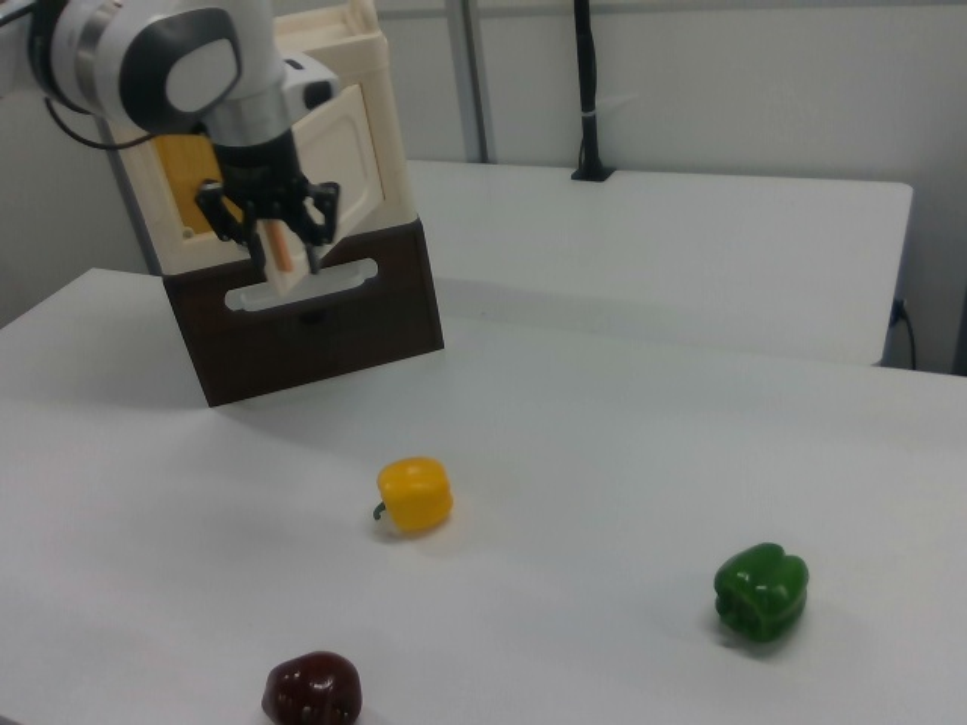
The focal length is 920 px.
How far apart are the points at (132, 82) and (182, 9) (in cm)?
6.9
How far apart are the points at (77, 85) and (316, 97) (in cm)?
21.2
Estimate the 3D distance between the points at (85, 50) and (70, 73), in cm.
2.6
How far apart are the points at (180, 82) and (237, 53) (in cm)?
6.3
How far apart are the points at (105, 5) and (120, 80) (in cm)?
6.6
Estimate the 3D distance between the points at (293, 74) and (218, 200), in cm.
15.9
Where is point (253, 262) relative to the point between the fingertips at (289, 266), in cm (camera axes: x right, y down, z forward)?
-3.4, -0.3, -1.7
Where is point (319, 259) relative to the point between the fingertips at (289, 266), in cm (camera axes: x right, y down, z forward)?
3.6, -0.6, -2.1
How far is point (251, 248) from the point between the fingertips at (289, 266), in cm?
4.7
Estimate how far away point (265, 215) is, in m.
0.906
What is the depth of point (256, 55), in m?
0.761
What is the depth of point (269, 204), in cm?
89.5
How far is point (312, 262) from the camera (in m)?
0.948
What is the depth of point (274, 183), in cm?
85.1
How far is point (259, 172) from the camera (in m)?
0.837
